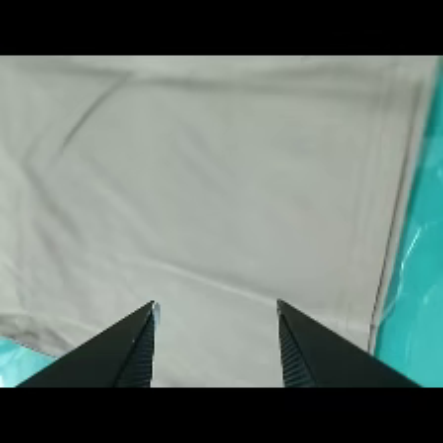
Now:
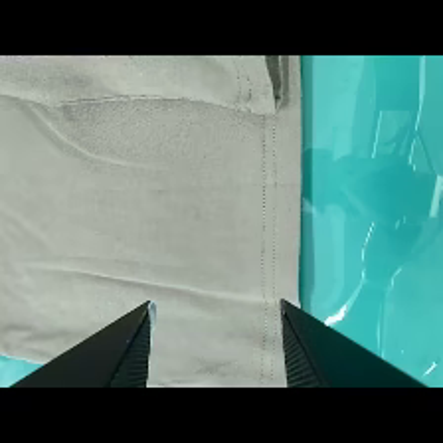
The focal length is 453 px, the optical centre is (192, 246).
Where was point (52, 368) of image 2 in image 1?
on the gripper
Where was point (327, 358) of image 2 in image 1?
on the gripper
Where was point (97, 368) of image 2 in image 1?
on the gripper
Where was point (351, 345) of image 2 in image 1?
on the gripper
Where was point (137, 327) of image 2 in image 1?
on the gripper
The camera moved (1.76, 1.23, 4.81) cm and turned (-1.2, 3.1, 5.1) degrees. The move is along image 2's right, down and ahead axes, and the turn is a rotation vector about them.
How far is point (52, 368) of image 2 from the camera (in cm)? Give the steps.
Match in image 1: it moves with the camera, so can't triangulate
Depth ≈ 11.0 cm
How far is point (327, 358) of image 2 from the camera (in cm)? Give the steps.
Match in image 1: it moves with the camera, so can't triangulate
Depth ≈ 12.6 cm
